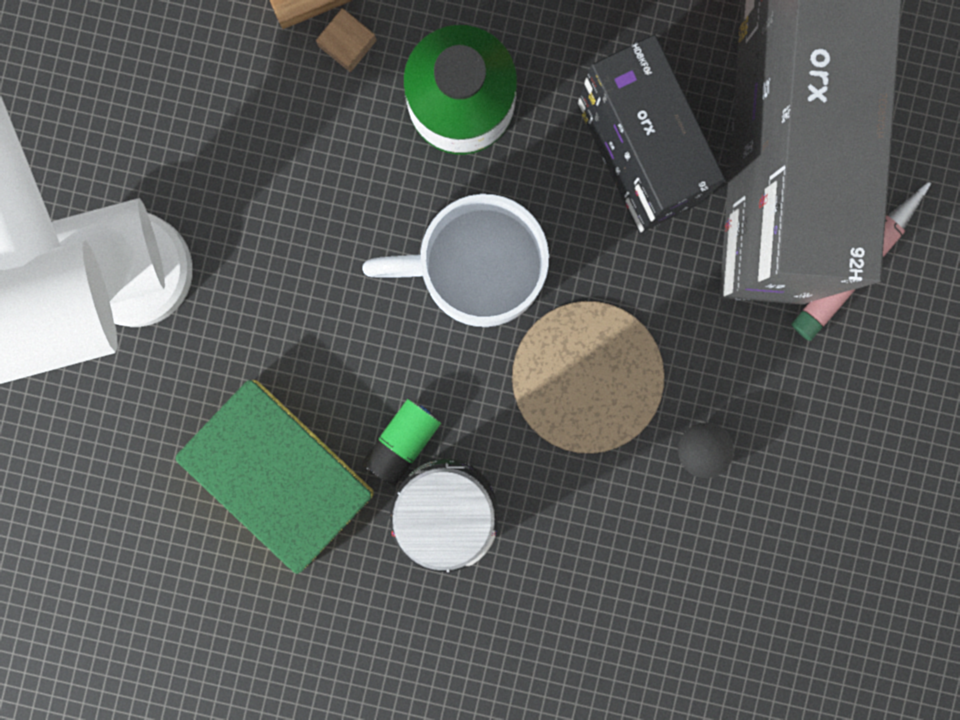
Query: How far away does pixel <789, 300> sit from the point where this was shot in feet?
Result: 4.8 ft.
Query: Pixel <807, 309> from the battery at <401, 442>, distance in feet?
Result: 0.9 ft.
Query: What is the depth value of the battery at <401, 442> in feet?
Result: 4.8 ft.
